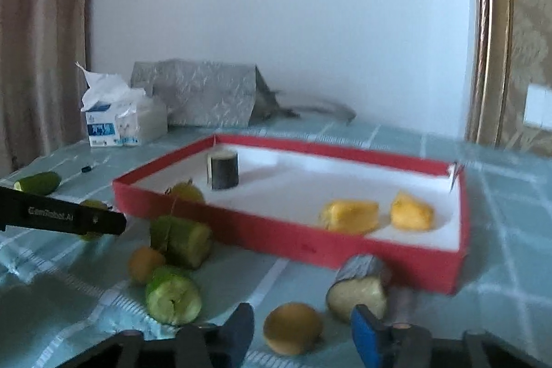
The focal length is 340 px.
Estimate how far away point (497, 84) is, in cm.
60.3
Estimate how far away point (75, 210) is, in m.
0.180
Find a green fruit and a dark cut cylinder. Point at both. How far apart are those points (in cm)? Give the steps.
Green fruit: at (171, 293), depth ~ 18.2 cm
Dark cut cylinder: at (224, 161), depth ~ 34.6 cm
Gap in the image plane ~ 10.7 cm
Depth gap = 34.6 - 18.2 = 16.4 cm
Total distance = sqrt(gap in the image plane**2 + depth gap**2) = sqrt(10.7**2 + 16.4**2) = 19.6 cm
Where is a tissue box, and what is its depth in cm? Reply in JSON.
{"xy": [117, 123], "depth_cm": 51.3}
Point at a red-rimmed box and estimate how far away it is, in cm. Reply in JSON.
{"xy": [420, 266], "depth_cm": 21.2}
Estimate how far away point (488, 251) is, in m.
0.267
